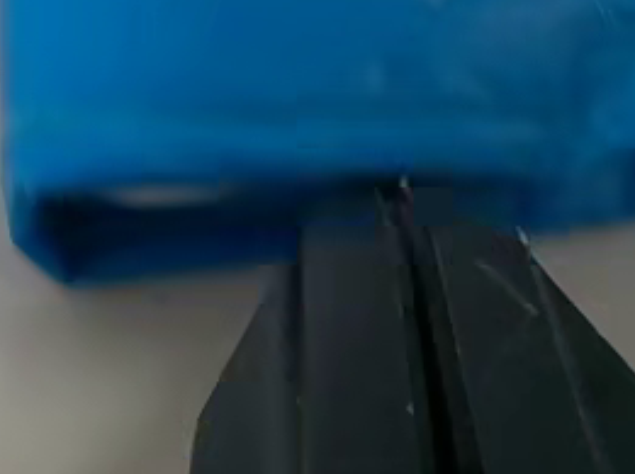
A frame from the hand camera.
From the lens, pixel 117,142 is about 3.5 inches away.
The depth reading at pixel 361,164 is 3.7 inches.
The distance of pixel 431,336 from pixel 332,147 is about 1.2 inches.
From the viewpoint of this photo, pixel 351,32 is 4.1 inches away.
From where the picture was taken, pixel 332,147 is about 3.7 inches away.
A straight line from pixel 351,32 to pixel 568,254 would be 1.6 inches long.
